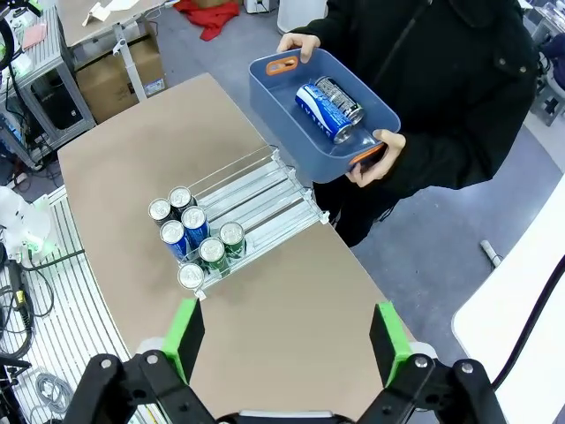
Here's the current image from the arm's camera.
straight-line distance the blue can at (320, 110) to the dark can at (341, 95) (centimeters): 6.3
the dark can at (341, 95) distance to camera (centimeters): 60.3
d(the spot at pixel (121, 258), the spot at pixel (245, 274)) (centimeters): 32.8
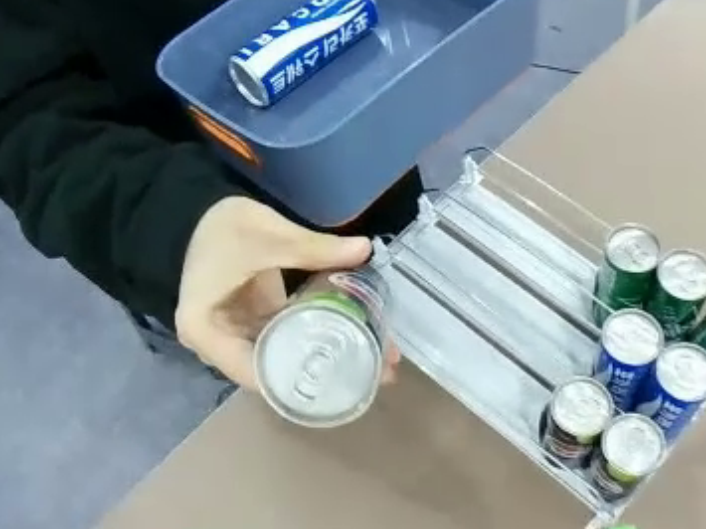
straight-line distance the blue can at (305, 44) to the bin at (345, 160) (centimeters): 15.8
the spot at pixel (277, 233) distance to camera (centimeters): 36.5
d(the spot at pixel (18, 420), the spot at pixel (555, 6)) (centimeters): 211.1
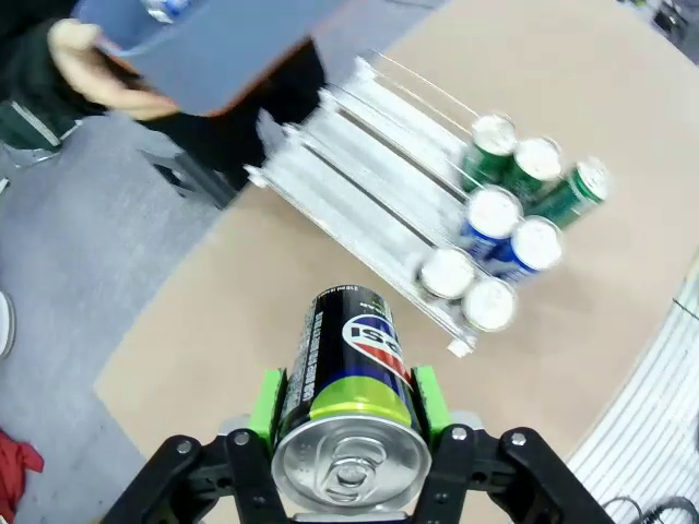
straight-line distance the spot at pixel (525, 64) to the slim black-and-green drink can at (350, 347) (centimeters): 60.0
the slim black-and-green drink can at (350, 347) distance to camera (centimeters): 13.5
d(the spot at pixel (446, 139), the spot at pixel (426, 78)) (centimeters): 11.4
